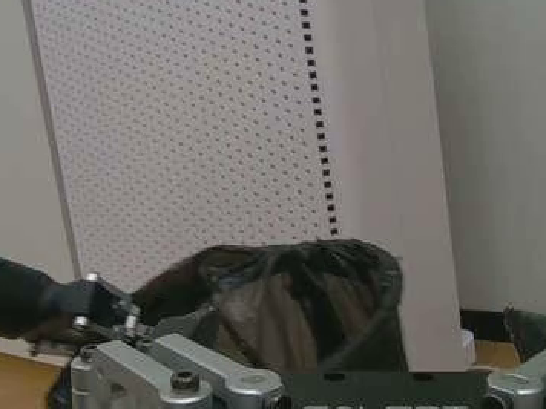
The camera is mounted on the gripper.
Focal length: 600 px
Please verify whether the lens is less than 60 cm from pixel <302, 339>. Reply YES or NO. YES
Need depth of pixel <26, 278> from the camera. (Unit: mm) 419 mm
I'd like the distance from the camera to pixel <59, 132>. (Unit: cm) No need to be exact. 100 cm
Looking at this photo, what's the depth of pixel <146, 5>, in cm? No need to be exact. 81 cm
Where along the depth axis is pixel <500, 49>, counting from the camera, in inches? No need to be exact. 40 in
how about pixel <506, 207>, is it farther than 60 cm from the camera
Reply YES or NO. YES
